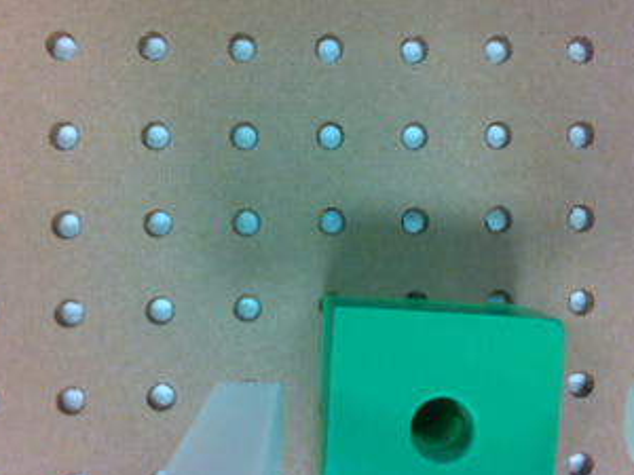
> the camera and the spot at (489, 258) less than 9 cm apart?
no
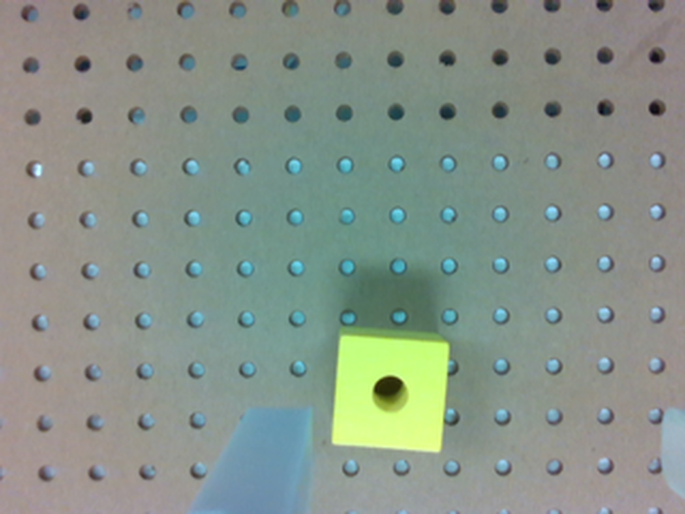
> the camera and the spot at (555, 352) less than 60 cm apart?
yes
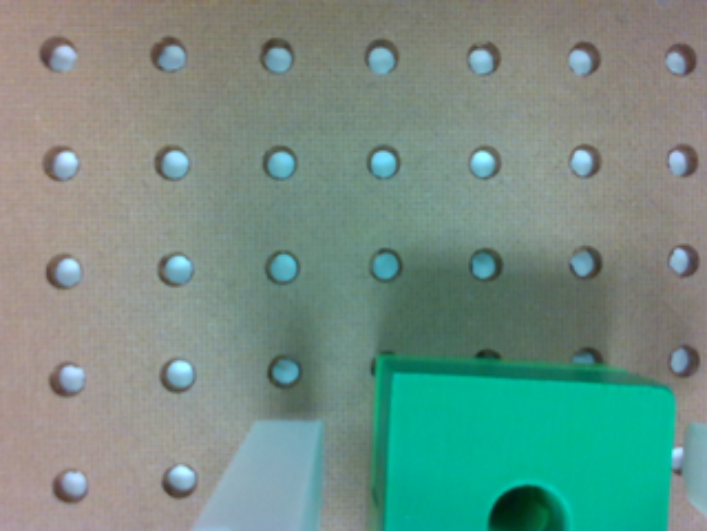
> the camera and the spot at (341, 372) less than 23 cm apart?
yes
